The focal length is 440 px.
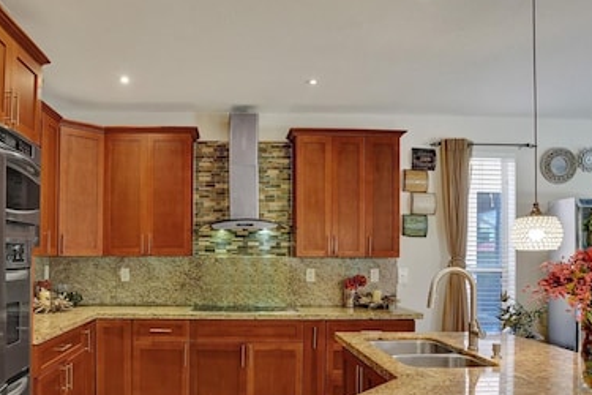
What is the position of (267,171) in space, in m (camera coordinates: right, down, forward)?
(-0.29, -0.23, 4.18)

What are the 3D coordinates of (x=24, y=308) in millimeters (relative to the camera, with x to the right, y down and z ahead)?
(-1344, 547, 1952)

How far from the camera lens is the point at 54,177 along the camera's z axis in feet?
10.7

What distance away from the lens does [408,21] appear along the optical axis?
2706 millimetres

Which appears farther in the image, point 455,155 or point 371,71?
point 455,155

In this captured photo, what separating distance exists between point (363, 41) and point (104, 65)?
5.80 feet

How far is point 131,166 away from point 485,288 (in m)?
3.60

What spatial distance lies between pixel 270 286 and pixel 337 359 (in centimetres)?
95

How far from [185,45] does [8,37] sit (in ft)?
3.45

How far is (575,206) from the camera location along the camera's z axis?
4255mm

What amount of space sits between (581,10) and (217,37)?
2.01 m

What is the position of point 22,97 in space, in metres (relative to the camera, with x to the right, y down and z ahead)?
(-1.45, -0.53, 2.20)

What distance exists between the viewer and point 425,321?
14.1 ft

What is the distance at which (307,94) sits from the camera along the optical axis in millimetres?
3793

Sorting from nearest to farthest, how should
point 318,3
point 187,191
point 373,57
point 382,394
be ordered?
point 382,394
point 318,3
point 373,57
point 187,191

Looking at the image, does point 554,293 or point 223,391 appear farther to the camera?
point 223,391

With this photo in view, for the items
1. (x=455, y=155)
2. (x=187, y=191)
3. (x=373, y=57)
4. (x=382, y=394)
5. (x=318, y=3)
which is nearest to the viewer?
(x=382, y=394)

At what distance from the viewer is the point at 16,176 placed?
6.34 feet

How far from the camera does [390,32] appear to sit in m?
2.83

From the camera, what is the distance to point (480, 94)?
4011 mm

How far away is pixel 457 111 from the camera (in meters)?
4.50

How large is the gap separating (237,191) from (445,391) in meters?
2.74

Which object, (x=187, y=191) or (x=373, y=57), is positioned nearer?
(x=373, y=57)
